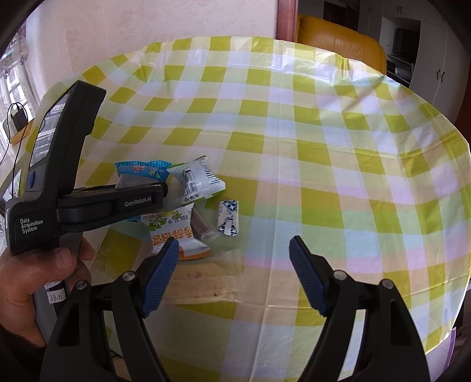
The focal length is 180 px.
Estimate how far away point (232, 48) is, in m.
0.365
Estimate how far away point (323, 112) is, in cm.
33.1
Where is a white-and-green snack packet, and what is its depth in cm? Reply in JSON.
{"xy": [200, 183], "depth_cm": 20.2}
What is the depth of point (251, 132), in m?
0.306
